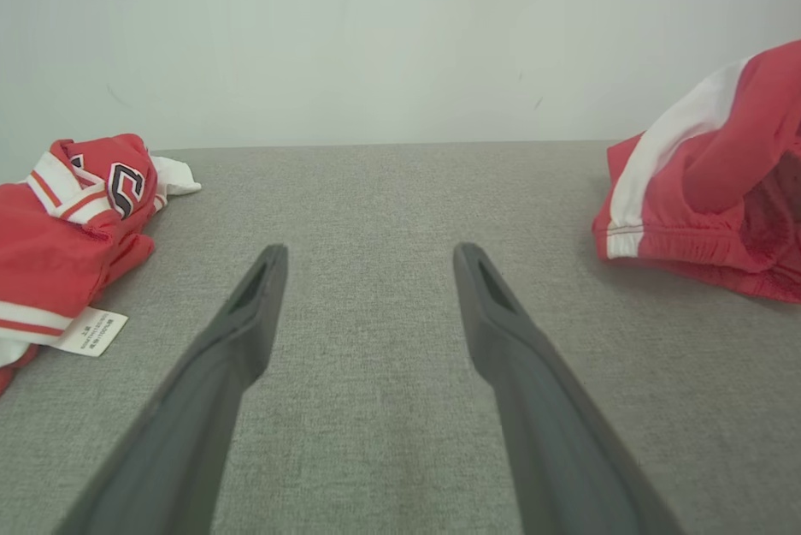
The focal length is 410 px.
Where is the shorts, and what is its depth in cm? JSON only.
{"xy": [758, 176], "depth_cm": 19.0}
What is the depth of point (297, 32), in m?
0.52
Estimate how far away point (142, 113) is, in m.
0.57
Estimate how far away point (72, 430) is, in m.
0.18
